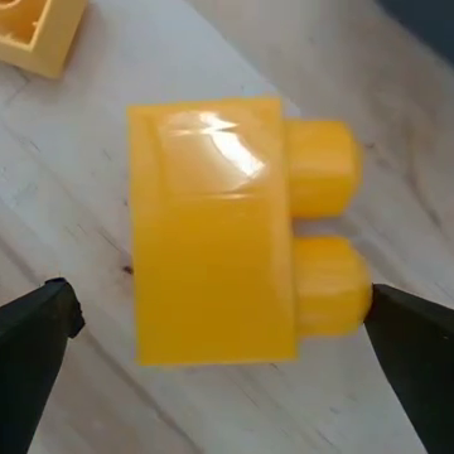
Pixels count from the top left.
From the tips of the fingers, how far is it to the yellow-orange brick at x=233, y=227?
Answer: roughly 0.9 inches
